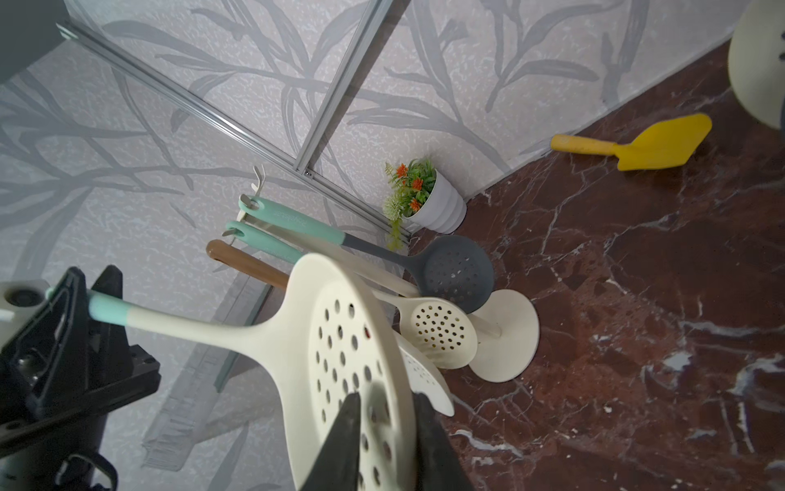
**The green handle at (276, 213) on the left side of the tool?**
Yes

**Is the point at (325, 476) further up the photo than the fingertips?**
No

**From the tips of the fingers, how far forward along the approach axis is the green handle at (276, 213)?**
~0.202 meters

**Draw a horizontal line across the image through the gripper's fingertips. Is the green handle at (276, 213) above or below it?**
Above

